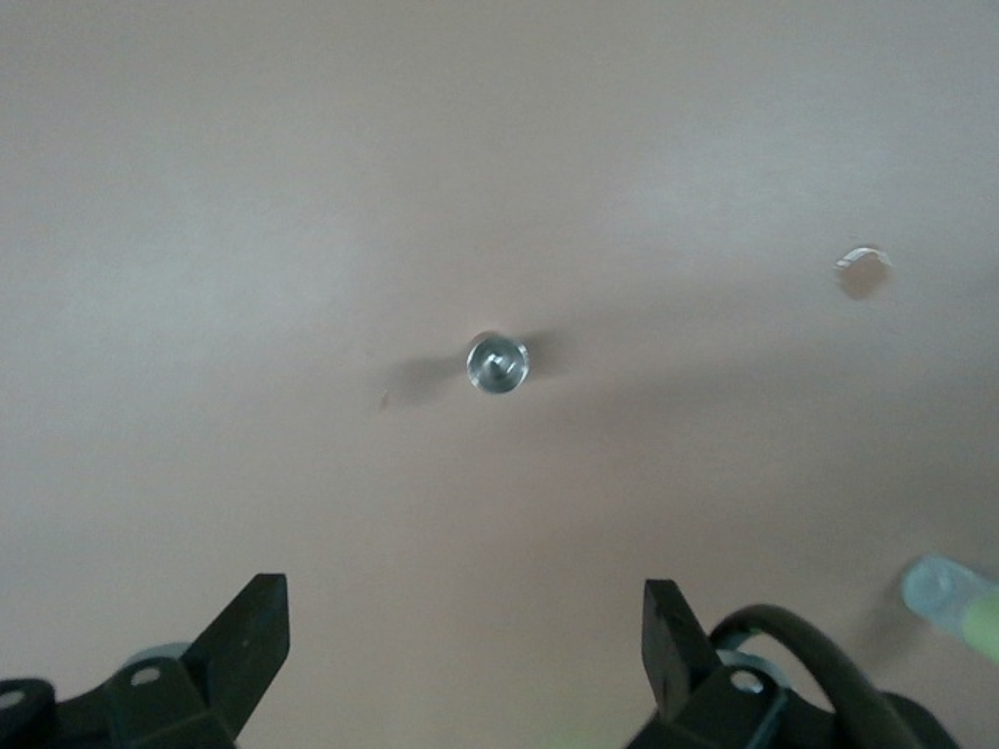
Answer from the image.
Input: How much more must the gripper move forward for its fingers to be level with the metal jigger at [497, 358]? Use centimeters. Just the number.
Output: 35.1
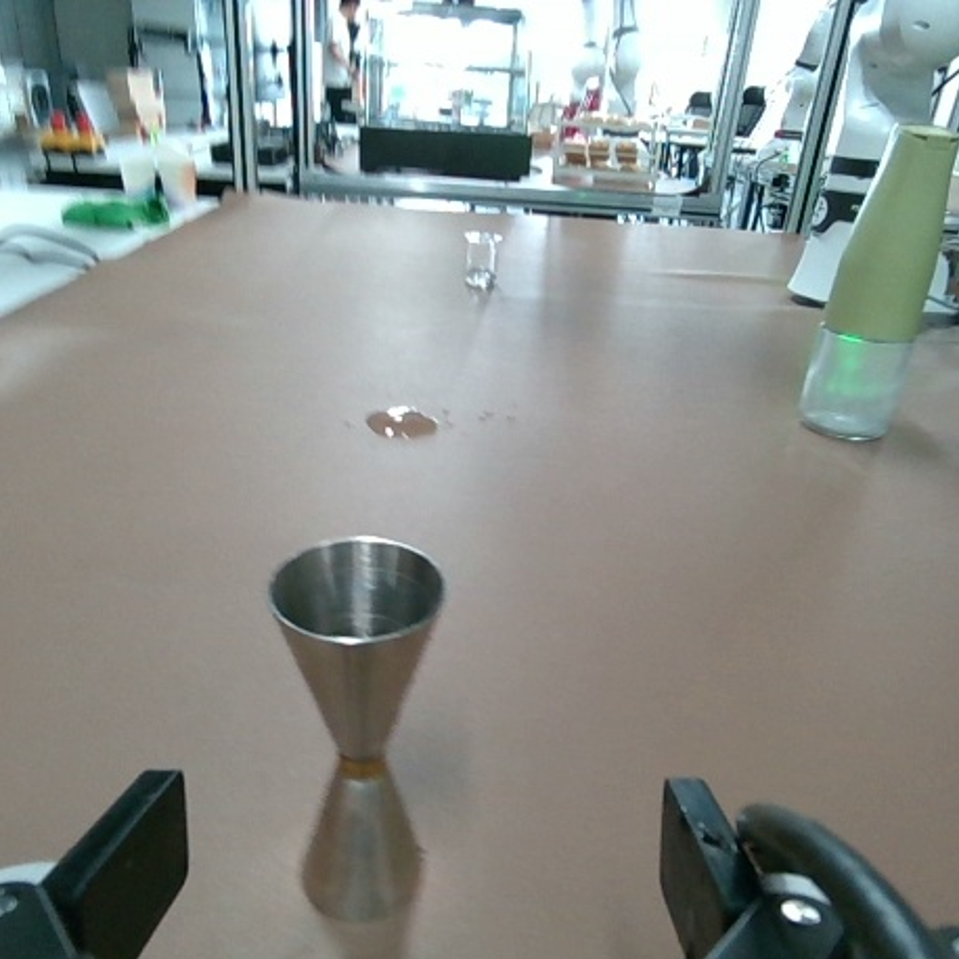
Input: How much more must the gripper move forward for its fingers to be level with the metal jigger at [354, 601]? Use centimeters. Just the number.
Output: 7.6
